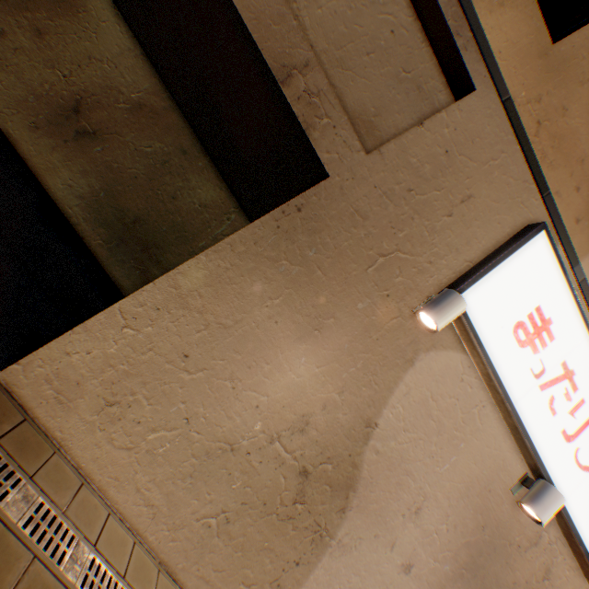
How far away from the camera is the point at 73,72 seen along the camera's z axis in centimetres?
611

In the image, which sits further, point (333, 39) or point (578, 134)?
point (578, 134)

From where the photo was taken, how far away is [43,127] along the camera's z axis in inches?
237

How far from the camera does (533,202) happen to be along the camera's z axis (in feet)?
12.0

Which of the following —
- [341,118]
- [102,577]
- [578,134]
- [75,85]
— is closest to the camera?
[102,577]

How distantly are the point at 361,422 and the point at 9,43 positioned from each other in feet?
30.7

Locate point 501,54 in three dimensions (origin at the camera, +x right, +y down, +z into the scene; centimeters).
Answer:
(241, -280, 344)

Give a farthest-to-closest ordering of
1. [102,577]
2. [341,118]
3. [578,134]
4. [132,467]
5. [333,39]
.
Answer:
[578,134], [333,39], [341,118], [132,467], [102,577]

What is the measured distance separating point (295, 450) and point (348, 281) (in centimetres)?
179

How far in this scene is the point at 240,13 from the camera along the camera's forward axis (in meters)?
2.66

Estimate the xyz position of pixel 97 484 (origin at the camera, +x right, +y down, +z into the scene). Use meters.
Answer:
(-1.67, 1.61, 2.50)

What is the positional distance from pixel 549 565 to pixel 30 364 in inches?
257

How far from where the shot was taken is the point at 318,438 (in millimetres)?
3012

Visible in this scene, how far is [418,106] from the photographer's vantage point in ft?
11.5

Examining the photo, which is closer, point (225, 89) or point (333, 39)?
point (333, 39)

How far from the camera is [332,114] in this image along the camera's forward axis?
2.93 m

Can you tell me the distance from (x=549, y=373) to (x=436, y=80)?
3.76 m

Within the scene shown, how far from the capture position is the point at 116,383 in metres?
2.51

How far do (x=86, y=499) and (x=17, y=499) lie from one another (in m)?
0.58

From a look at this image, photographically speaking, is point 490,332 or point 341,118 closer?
point 341,118

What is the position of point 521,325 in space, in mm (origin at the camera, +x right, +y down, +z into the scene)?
(2588, 352, 3359)

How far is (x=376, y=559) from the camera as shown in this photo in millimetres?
3242

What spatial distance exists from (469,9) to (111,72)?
677 centimetres
